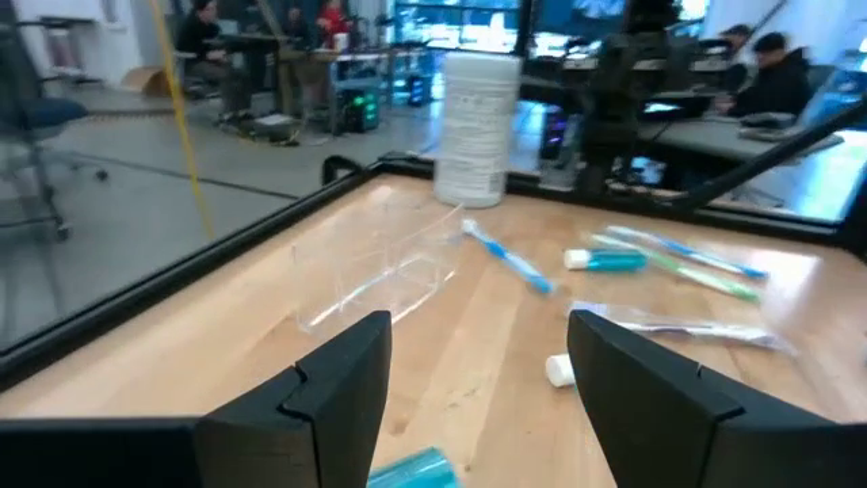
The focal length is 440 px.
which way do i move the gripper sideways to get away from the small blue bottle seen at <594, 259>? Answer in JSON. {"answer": "left"}
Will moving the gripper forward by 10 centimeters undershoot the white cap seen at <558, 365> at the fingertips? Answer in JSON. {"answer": true}
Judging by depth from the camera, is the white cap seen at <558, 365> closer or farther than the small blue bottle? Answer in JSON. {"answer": "closer"}
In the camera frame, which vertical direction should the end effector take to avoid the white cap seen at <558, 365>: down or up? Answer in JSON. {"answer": "up"}
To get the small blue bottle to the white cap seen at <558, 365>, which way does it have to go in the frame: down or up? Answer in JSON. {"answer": "down"}
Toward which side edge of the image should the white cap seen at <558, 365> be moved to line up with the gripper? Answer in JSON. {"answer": "left"}
